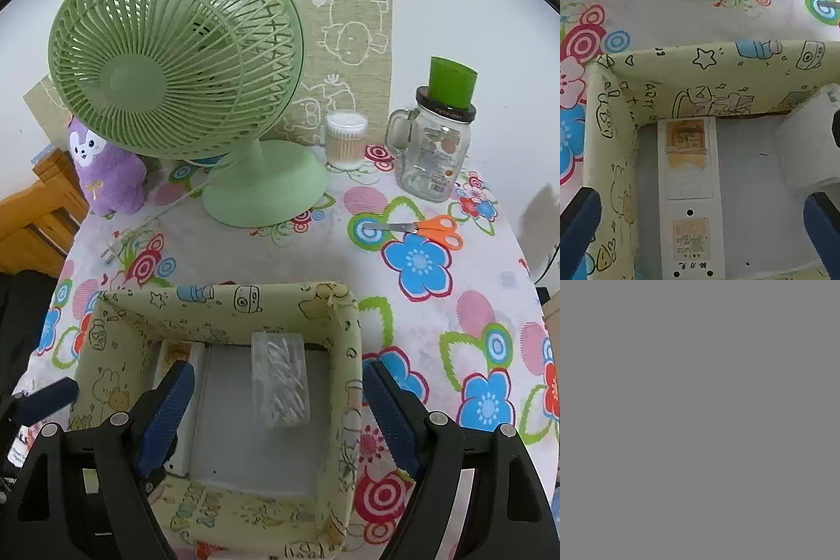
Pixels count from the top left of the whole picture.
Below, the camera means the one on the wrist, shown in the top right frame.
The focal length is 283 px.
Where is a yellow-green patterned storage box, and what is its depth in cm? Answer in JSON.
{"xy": [817, 55], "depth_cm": 16.2}
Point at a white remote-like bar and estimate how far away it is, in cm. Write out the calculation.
Pixel: (692, 198)
Endpoints: (658, 202), (720, 198)
Span in pixels = √((720 - 658)² + (202 - 198)²) = 62 px
True span ≈ 4.3 cm
Depth = focal length × true span / span in pixels = 283 × 4.3 / 62 = 19.6 cm
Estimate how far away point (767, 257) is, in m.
0.195
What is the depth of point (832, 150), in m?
0.160
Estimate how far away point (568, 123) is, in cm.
23.5
